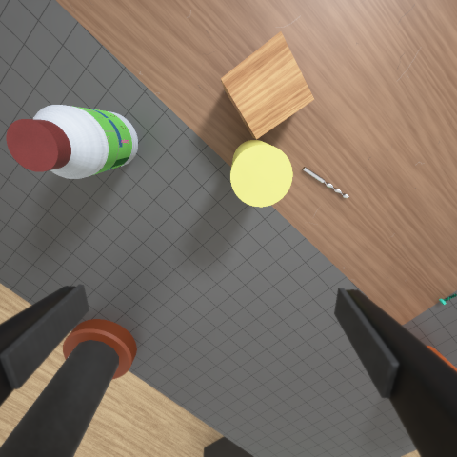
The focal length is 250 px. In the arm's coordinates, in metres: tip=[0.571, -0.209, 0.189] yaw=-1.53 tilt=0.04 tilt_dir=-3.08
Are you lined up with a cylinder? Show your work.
Cylinder: at (260, 173)
Where the gripper would land: (227, 193)
Gap right in the picture ≈ 0.025 m
Gap up in the picture ≈ 0.033 m
Picture right, in the arm's axes = (cos(yaw), sin(yaw)) = (cos(-1.53), sin(-1.53)) = (0.041, -0.999)
Picture up, in the arm's axes = (-sin(yaw), cos(yaw)) = (0.999, 0.041)
Move = gap right × picture right + gap up × picture up = 0.025 × (0.041, -0.999) + 0.033 × (0.999, 0.041) = (0.034, -0.024) m
Goal = tip + move = (0.571, -0.209) + (0.034, -0.024) = (0.605, -0.233) m
Length of the move = √(0.034² + (-0.024)²) = 0.042 m
Lined up (within 0.02 m)? 0.042 ≥ 0.02, so no
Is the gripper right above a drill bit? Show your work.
Drill bit: at (323, 181)
Where the gripper would land: (227, 193)
Gap right in the picture ≈ 0.096 m
Gap up in the picture ≈ 0.013 m
Picture right, in the arm's axes = (cos(yaw), sin(yaw)) = (cos(-1.53), sin(-1.53)) = (0.041, -0.999)
Picture up, in the arm's axes = (-sin(yaw), cos(yaw)) = (0.999, 0.041)
Move = gap right × picture right + gap up × picture up = 0.096 × (0.041, -0.999) + 0.013 × (0.999, 0.041) = (0.017, -0.095) m
Goal = tip + move = (0.571, -0.209) + (0.017, -0.095) = (0.588, -0.304) m
Length of the move = √(0.017² + (-0.095)²) = 0.097 m
Lined up (within 0.02 m)? 0.097 ≥ 0.02, so no
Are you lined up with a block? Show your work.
Block: at (267, 87)
Where the gripper would land: (227, 193)
Gap right in the picture ≈ 0.031 m
Gap up in the picture ≈ 0.089 m
Picture right, in the arm's axes = (cos(yaw), sin(yaw)) = (cos(-1.53), sin(-1.53)) = (0.041, -0.999)
Picture up, in the arm's axes = (-sin(yaw), cos(yaw)) = (0.999, 0.041)
Move = gap right × picture right + gap up × picture up = 0.031 × (0.041, -0.999) + 0.089 × (0.999, 0.041) = (0.090, -0.027) m
Goal = tip + move = (0.571, -0.209) + (0.090, -0.027) = (0.661, -0.236) m
Length of the move = √(0.090² + (-0.027)²) = 0.094 m
Lined up (within 0.02 m)? 0.094 ≥ 0.02, so no
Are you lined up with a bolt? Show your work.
Bolt: at (447, 299)
Where the gripper would land: (227, 193)
Gap right in the picture ≈ 0.259 m
Gap up in the picture ≈ -0.127 m
Picture right, in the arm's axes = (cos(yaw), sin(yaw)) = (cos(-1.53), sin(-1.53)) = (0.041, -0.999)
Picture up, in the arm's axes = (-sin(yaw), cos(yaw)) = (0.999, 0.041)
Move = gap right × picture right + gap up × picture up = 0.259 × (0.041, -0.999) + (-0.127) × (0.999, 0.041) = (-0.116, -0.264) m
Goal = tip + move = (0.571, -0.209) + (-0.116, -0.264) = (0.455, -0.473) m
Length of the move = √((-0.116)² + (-0.264)²) = 0.288 m
Lined up (within 0.02 m)? 0.288 ≥ 0.02, so no
